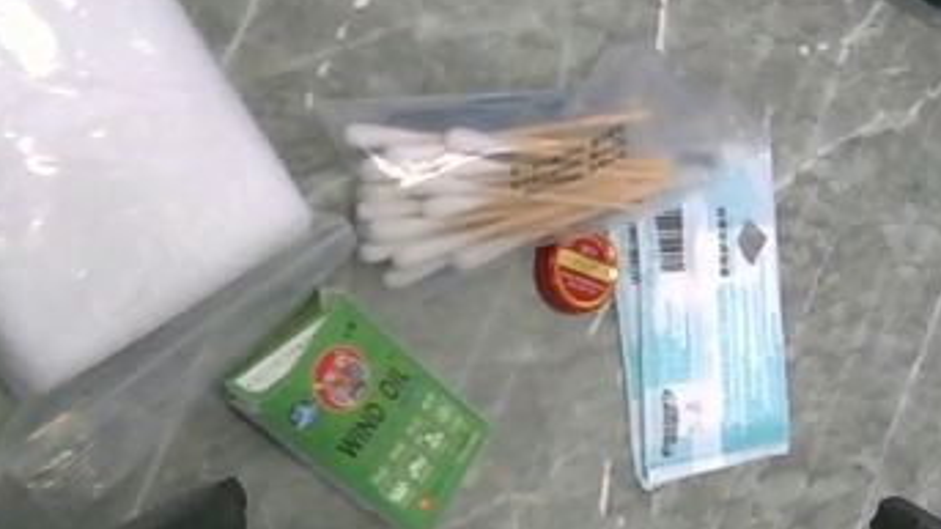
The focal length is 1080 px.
1. In the real world, how wide is the green box in inches?
My estimate is 1.4 inches.
2. What's the depth to the green box in inches?
It's roughly 9.7 inches from the lens.
3. In the real world, how long is the green box in inches?
About 2.4 inches, I think.
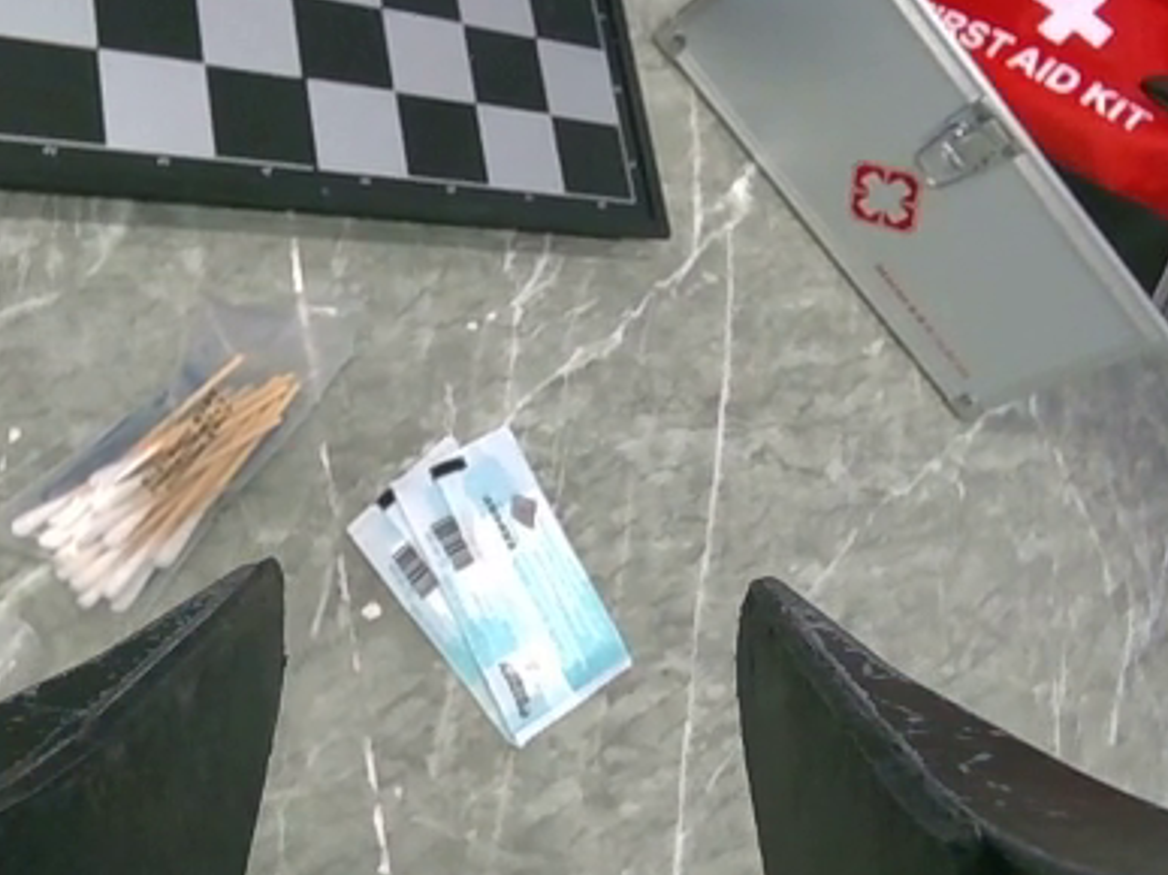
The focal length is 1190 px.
4. What's the depth to the blue-and-white packet located at (538, 629) in inches?
It's roughly 17.1 inches from the lens.
5. In the real world, how long is the blue-and-white packet located at (538, 629) in inches?
About 4.0 inches, I think.
